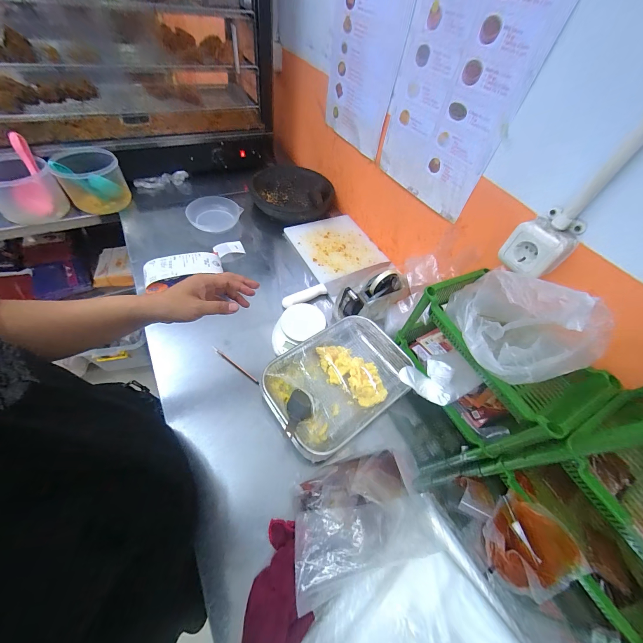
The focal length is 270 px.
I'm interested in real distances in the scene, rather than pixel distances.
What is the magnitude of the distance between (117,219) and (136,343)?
0.50 metres

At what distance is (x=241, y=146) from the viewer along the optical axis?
40.03 inches

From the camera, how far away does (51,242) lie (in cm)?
112.6

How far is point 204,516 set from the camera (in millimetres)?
453

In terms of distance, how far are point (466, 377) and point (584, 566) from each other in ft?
1.00

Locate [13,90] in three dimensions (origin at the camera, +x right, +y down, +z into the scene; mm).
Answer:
(-885, -664, 779)

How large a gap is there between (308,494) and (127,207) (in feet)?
3.46

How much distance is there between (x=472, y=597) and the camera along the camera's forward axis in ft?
1.31

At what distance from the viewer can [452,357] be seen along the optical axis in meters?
0.61

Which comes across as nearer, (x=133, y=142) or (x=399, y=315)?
(x=399, y=315)

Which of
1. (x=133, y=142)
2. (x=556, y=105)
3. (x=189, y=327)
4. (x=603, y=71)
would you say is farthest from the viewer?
(x=133, y=142)

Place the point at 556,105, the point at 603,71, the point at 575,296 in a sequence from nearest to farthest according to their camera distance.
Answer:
the point at 575,296
the point at 603,71
the point at 556,105

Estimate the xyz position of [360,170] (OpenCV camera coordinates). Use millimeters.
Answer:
(122, -470, 841)

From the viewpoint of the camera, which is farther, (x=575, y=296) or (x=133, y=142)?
(x=133, y=142)

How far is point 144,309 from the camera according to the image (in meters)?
0.41

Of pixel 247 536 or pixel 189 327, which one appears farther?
pixel 189 327

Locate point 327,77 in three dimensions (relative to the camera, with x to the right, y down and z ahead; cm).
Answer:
(1.9, -76.5, 84.9)

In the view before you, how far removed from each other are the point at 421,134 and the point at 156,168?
0.88 metres

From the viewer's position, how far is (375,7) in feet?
2.04

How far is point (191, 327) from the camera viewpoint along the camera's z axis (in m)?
0.65

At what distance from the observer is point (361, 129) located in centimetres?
78.3

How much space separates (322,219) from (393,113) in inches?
13.96

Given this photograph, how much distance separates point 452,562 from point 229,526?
360mm
